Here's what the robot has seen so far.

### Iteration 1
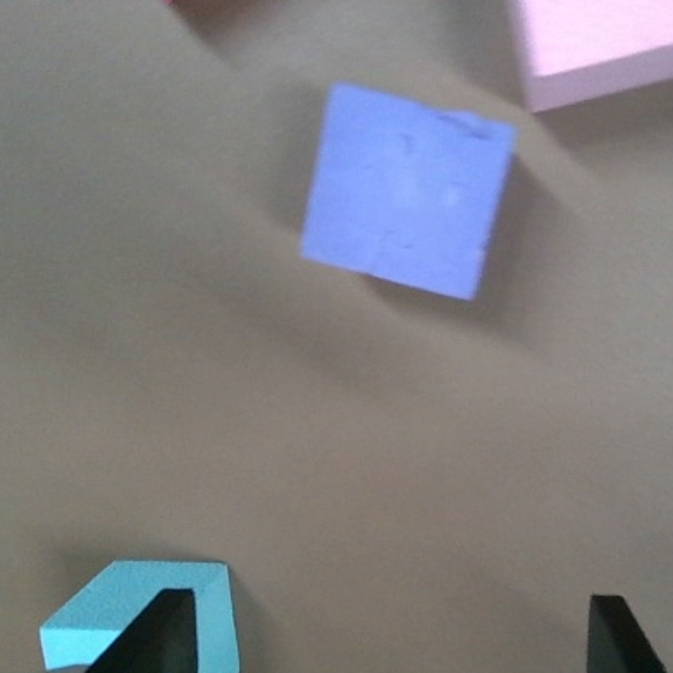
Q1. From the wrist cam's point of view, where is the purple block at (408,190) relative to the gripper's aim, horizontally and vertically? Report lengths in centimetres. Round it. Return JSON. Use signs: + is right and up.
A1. {"right_cm": 0, "up_cm": 12}


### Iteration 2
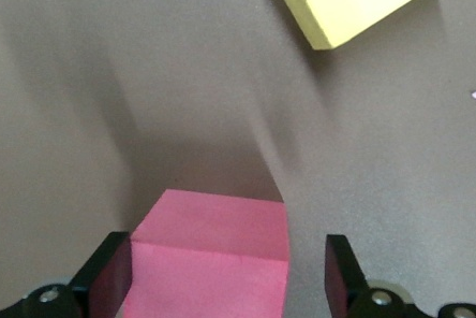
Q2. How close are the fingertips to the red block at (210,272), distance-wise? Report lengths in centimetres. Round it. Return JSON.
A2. {"value_cm": 2}

